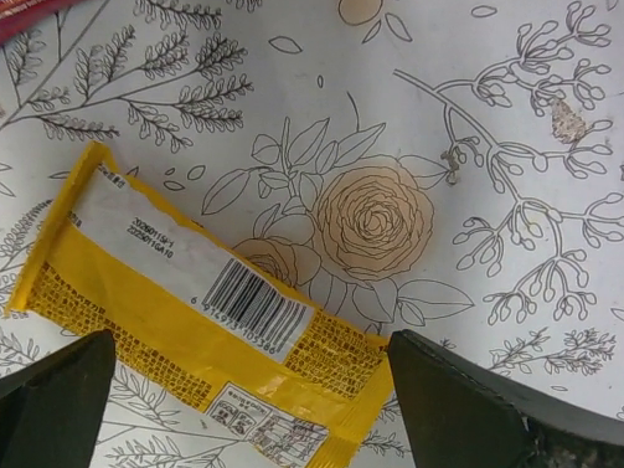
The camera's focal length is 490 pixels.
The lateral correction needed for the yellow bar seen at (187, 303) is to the left.
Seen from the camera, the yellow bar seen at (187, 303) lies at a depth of 6 in.
